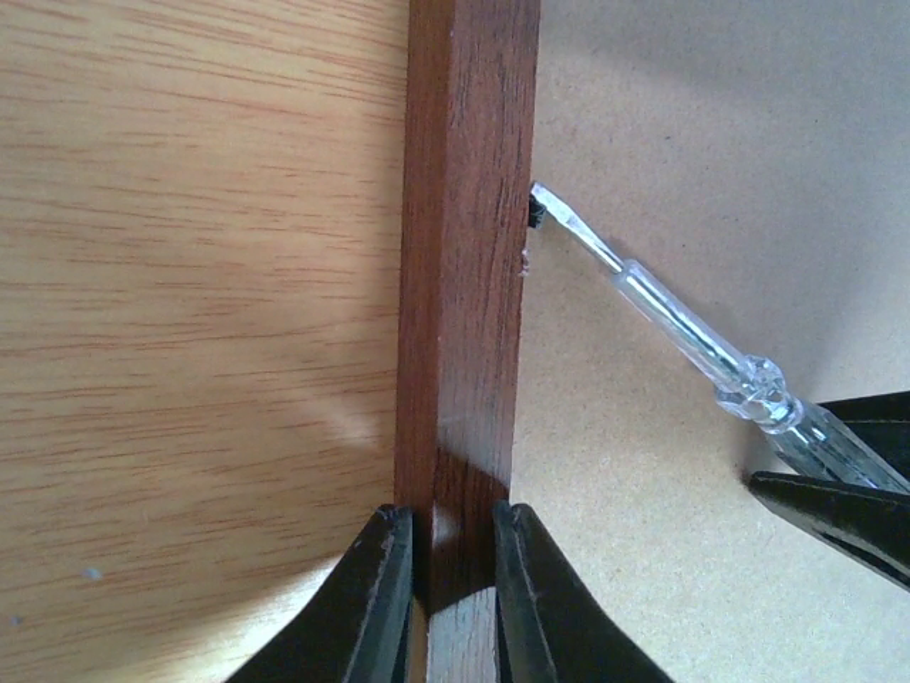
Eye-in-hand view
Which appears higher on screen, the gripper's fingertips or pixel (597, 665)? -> the gripper's fingertips
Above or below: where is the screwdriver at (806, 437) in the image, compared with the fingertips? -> above
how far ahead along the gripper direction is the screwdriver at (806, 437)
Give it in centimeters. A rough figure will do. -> 3
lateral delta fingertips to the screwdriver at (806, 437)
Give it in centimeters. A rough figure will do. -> right by 7
